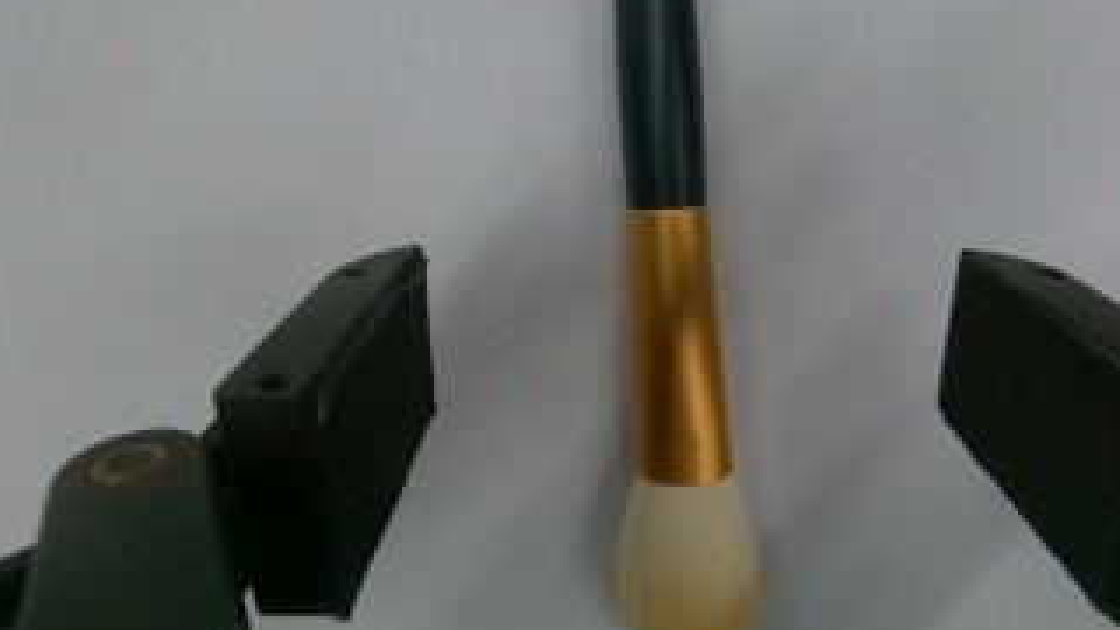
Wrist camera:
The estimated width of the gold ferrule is 1.4 centimeters.
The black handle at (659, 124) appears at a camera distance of 11.7 centimeters.
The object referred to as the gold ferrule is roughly 4.5 centimeters long.
